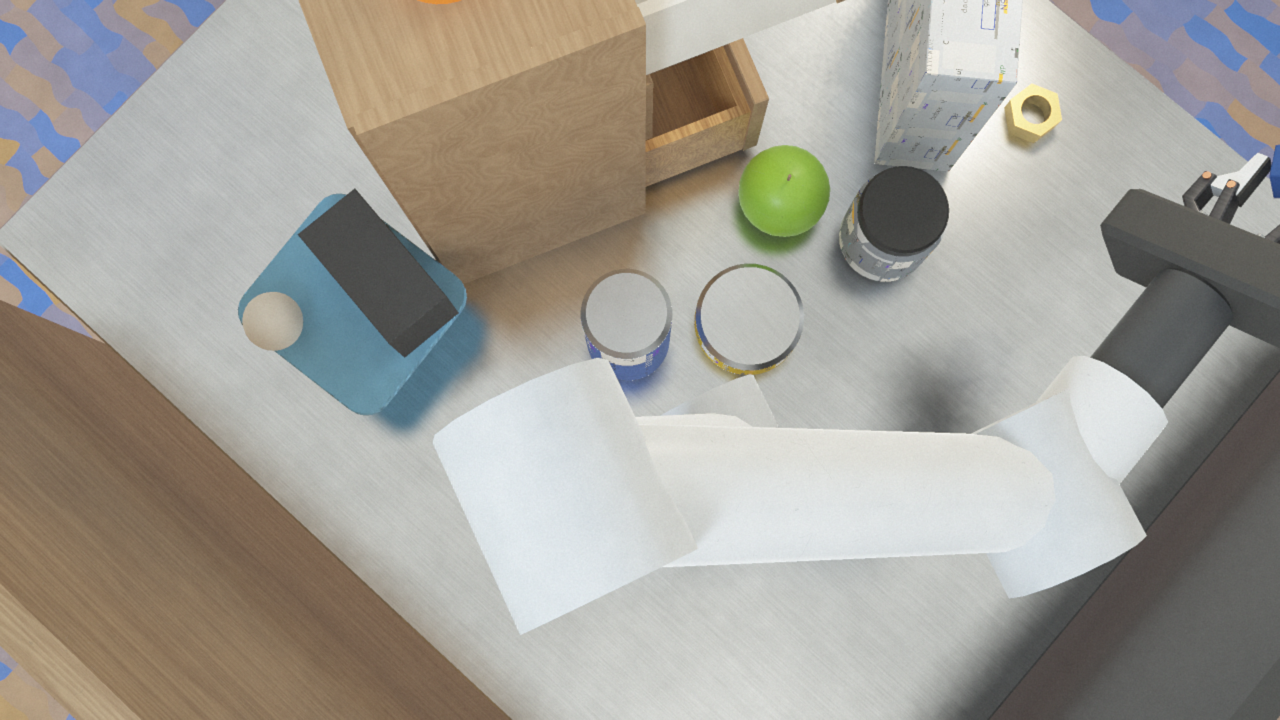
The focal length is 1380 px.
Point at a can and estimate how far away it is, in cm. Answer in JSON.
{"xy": [748, 319], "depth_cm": 107.5}
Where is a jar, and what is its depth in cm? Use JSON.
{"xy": [894, 223], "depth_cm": 102.4}
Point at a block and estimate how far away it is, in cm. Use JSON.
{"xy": [378, 273], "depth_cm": 96.6}
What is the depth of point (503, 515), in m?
0.524
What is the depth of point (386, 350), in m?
1.024
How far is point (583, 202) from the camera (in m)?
1.021
